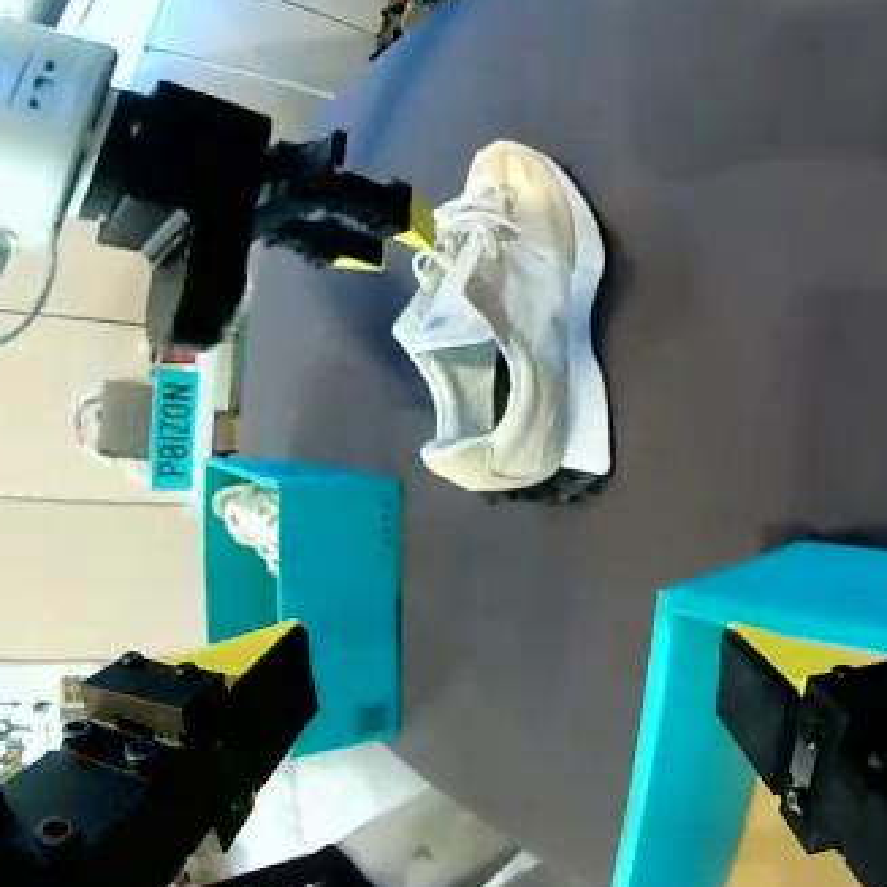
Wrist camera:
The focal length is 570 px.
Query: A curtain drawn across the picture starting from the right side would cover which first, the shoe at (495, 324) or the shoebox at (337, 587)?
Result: the shoe
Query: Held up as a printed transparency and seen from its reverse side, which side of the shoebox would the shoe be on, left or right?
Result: left
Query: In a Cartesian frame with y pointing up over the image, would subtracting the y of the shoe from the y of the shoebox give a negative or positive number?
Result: negative
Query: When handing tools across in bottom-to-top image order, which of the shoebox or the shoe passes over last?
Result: the shoe
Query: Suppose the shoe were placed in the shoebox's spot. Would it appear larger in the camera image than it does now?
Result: no
